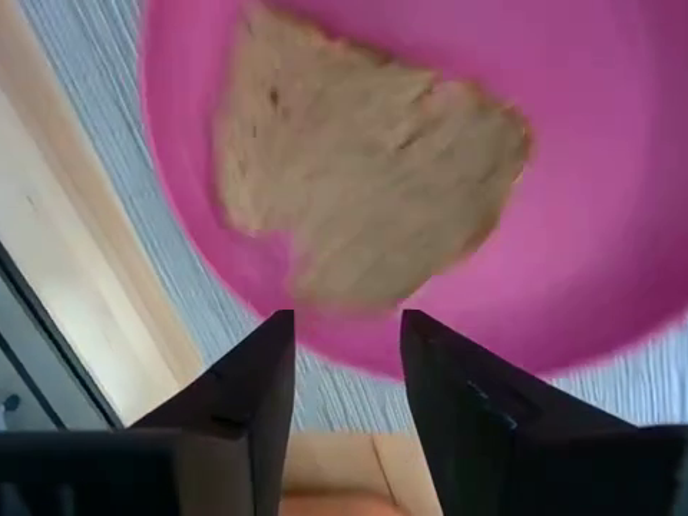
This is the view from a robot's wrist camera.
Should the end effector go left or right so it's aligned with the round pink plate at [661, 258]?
right
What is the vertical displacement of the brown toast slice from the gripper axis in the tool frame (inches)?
up by 1.0
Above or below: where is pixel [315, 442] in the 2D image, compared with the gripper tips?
Below
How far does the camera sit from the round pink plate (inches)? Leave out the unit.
6.0
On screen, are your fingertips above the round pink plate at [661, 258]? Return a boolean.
False
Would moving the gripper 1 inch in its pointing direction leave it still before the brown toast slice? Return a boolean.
True
